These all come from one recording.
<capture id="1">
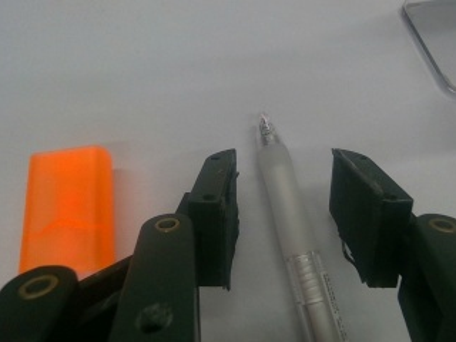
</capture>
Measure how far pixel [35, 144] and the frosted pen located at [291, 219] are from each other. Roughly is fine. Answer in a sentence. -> The actual distance between pixel [35, 144] and the frosted pen located at [291, 219] is close to 10cm.
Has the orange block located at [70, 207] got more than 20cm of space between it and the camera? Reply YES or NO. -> NO
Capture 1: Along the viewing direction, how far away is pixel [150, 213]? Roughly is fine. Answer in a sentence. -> The estimated depth of pixel [150, 213] from the camera is 11cm.
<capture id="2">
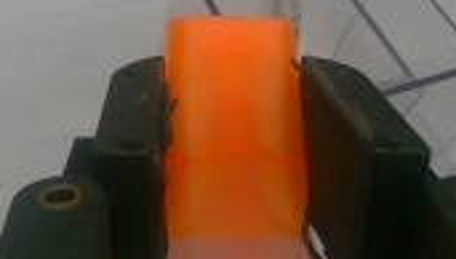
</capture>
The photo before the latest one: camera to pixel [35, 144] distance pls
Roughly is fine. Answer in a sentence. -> Pixel [35, 144] lies at roughly 12cm from the camera.
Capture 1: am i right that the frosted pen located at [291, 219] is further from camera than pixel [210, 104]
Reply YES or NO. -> NO
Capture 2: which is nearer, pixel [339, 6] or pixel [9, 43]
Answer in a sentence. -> Between pixel [9, 43] and pixel [339, 6], the nearer to the camera turns out to be pixel [339, 6].
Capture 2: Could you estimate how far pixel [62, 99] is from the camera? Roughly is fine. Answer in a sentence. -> The distance between the lens and pixel [62, 99] is 23cm.
